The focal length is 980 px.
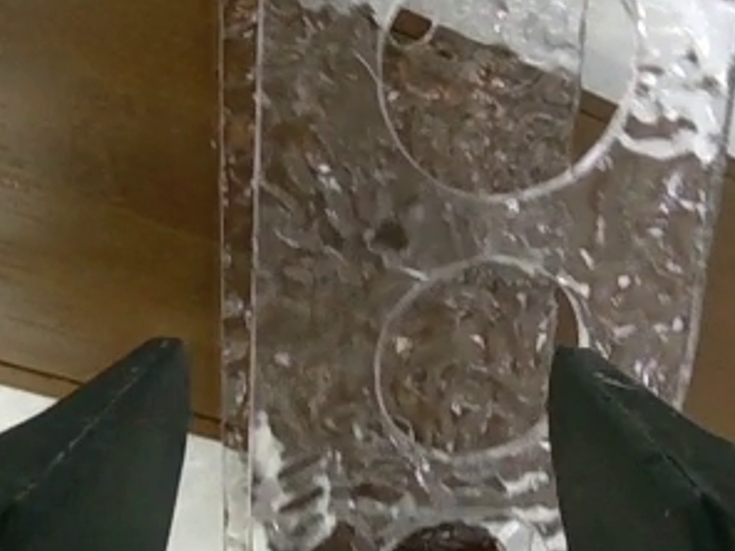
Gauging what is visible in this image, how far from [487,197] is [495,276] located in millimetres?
13

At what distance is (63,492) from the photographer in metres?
0.094

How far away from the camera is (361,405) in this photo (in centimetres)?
15.4

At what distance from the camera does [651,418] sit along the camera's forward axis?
0.109 m

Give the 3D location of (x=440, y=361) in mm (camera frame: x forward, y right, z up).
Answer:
(154, 12, -13)

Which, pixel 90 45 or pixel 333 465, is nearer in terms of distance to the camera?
pixel 333 465

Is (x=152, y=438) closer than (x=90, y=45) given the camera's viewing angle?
Yes

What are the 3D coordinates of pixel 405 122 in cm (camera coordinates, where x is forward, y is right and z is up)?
(14.1, 0.6, 2.2)

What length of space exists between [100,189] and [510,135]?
3.40 inches

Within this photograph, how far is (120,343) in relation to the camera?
7.99 inches

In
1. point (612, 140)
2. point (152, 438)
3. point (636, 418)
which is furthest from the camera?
point (612, 140)

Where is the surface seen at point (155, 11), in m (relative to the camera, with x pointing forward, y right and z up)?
(0.182, -0.040, 0.050)

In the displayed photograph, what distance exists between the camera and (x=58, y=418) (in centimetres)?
11.0

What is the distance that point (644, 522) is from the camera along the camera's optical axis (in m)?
0.099

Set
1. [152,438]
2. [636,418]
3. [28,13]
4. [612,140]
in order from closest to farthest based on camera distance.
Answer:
[636,418] → [152,438] → [612,140] → [28,13]

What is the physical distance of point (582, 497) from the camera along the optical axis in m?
0.128

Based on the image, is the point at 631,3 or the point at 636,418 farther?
the point at 631,3

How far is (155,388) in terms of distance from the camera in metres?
0.130

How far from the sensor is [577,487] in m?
0.132

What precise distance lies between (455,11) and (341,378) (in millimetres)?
58

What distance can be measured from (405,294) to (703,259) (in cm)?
5.1

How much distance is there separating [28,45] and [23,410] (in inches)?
3.60
